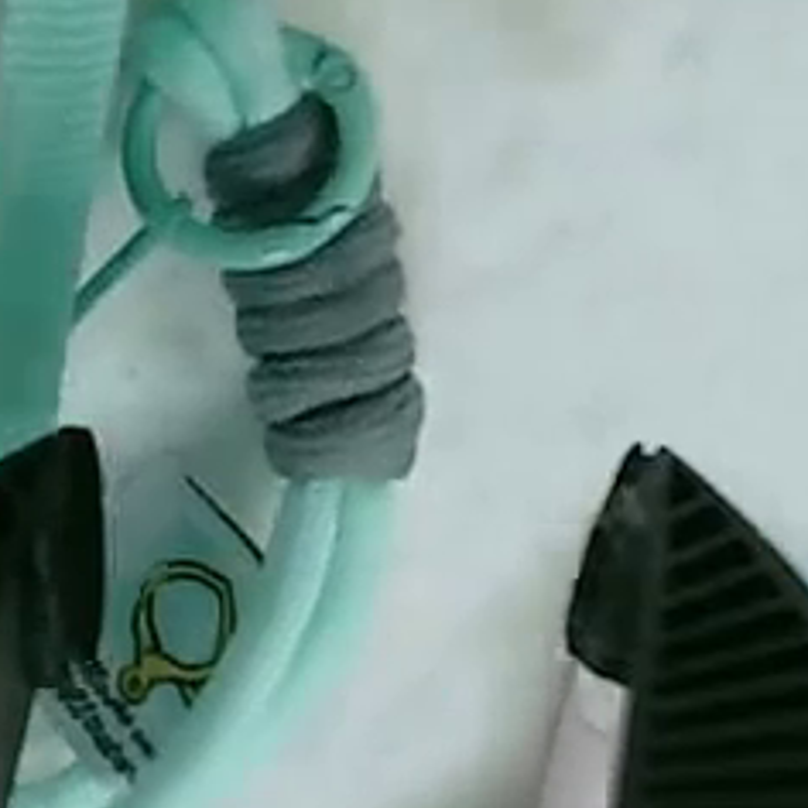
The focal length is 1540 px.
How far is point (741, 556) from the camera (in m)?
0.11
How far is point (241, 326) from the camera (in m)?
0.15
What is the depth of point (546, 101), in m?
0.16
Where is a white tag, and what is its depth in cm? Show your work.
Pixel: (179, 559)
Opposite edges: (104, 772), (199, 486)
Span in the image = √((199 − 104)² + (772 − 486)²) = 301 px
Actual span ≈ 3.3 cm
Distance = focal length × actual span / span in the image = 1540 × 3.3 / 301 = 16.9 cm
